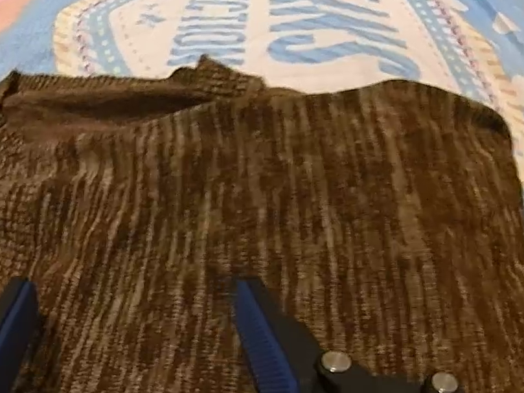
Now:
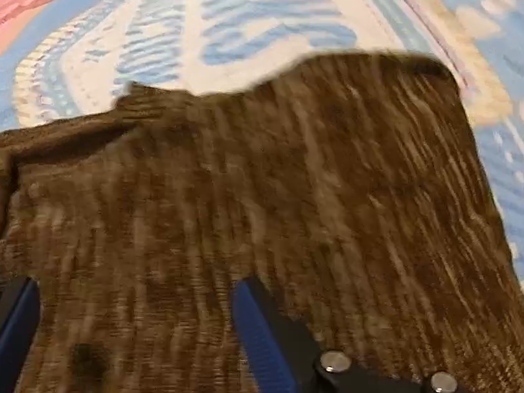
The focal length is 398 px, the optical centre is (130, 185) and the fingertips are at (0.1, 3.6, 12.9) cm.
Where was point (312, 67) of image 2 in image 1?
[398, 91]
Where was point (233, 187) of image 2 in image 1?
[310, 186]
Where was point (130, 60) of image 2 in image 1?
[189, 34]
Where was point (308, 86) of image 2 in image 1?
[394, 108]
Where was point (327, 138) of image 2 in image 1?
[409, 162]
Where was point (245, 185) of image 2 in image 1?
[323, 187]
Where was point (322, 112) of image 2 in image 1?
[406, 136]
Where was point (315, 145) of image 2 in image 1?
[400, 165]
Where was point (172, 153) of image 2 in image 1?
[249, 136]
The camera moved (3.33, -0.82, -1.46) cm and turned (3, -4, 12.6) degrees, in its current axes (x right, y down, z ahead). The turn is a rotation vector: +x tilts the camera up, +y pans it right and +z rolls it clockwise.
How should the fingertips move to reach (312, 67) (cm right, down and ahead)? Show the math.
Same point in image 1: (398, 91)
Lens distortion: too large to triangulate
Estimated depth ≈ 13.5 cm
Right of the camera ≈ 6.9 cm
Down from the camera ≈ -4.5 cm
From the fingertips = (right, down, depth) - fingertips = (6.9, -4.5, 13.5) - (0.1, 3.6, 12.9) = (6.8, -8.1, 0.6) cm
Between the fingers? no
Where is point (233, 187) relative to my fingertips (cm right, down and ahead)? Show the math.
Same point in image 1: (310, 186)
Lens distortion: too large to triangulate
Estimated depth ≈ 13.3 cm
Right of the camera = (x - centre x) · depth / focal length = (233 - 130) · 13.3 / 398 = 3.4 cm
Down from the camera = (y - centre y) · depth / focal length = (187 - 185) · 13.3 / 398 = 0.1 cm
From the fingertips = (right, down, depth) - fingertips = (3.4, 0.1, 13.3) - (0.1, 3.6, 12.9) = (3.3, -3.5, 0.4) cm
Between the fingers? no
